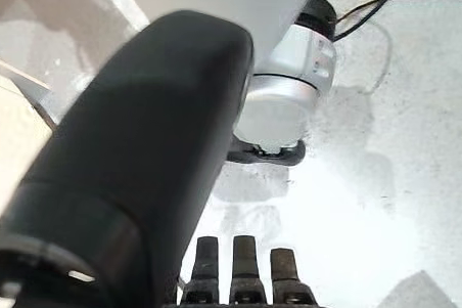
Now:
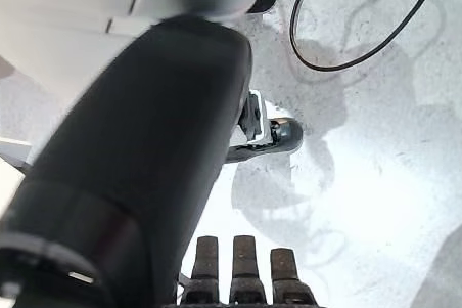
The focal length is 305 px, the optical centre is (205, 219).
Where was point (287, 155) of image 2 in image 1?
[287, 169]
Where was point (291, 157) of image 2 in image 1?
[290, 171]
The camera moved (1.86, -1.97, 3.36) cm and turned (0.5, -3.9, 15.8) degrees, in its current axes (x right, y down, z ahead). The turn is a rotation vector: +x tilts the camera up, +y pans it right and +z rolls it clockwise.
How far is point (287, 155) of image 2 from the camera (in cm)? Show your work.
In image 1: (287, 169)
Lens distortion: small
With the camera's turn undone = (287, 169) rotated by (-0.5, 3.9, -15.8) degrees = (292, 147)
Shift in y = 147 − 155 = -8 px, too small to triangulate
Depth by eye ≈ 54.9 cm
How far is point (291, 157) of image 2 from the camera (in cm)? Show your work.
In image 1: (290, 171)
Lens distortion: small
With the camera's turn undone = (290, 171) rotated by (-0.5, 3.9, -15.8) degrees = (296, 148)
Shift in y = 148 − 157 = -9 px, too small to triangulate
Depth by eye ≈ 54.8 cm
